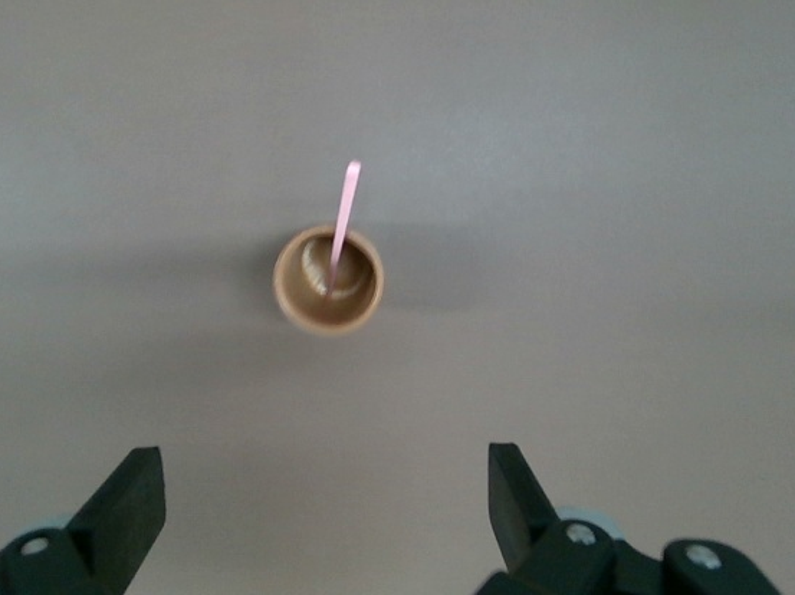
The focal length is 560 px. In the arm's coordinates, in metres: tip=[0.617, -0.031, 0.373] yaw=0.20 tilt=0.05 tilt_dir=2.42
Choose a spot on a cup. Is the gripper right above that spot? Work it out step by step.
Cup: at (338, 311)
Spot straight below the gripper: (358, 296)
Offset right in the image ≈ -0.017 m
Offset up in the image ≈ -0.013 m
Image right, in the arm's axes = (cos(yaw), sin(yaw)) = (cos(0.20), sin(0.20)) = (0.980, 0.199)
Image up, in the arm's axes = (-sin(yaw), cos(yaw)) = (-0.199, 0.980)
Move = offset right * image right + offset up * image up = -0.017 * (0.980, 0.199) + (-0.013) * (-0.199, 0.980) = (-0.014, -0.016) m
Target = tip + move = (0.617, -0.031) + (-0.014, -0.016) = (0.603, -0.047) m
Distance to move = sqrt((-0.014)^2 + (-0.016)^2) = 0.021 m
Lined up (within 0.02 m)? 0.021 >= 0.02, so no
